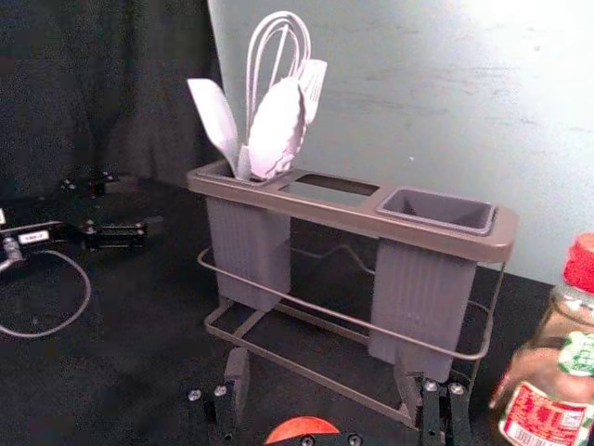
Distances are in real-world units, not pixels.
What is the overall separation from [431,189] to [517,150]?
17.0cm

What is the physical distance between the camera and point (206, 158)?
0.919m

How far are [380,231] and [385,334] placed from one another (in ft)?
0.258

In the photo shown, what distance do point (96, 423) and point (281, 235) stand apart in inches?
8.07

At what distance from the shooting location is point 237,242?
303mm

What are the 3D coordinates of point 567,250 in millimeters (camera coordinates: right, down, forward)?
(502, 49, 670)

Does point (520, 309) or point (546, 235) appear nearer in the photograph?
point (520, 309)

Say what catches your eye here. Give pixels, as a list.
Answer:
- spoon [303,428]

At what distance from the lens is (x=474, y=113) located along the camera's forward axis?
0.663 m

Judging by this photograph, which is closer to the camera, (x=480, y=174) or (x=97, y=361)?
(x=97, y=361)

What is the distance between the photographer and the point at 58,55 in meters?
0.682

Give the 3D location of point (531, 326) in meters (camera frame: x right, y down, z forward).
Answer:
(0.238, 0.104, 0.367)

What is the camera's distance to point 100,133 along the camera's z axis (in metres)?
0.789

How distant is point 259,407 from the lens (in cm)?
28.9

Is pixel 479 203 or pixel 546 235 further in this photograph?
pixel 546 235

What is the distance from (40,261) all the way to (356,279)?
1.321 ft

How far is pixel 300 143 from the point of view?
0.269 metres

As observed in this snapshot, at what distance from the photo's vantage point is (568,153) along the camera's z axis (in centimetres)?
61.2
